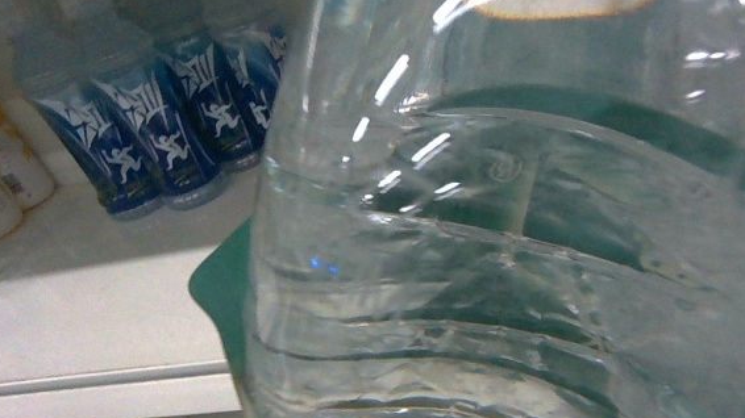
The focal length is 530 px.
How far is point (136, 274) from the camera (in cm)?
46.8
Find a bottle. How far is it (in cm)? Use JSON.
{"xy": [132, 83], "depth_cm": 46.5}
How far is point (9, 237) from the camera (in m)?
0.603
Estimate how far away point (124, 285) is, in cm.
45.6
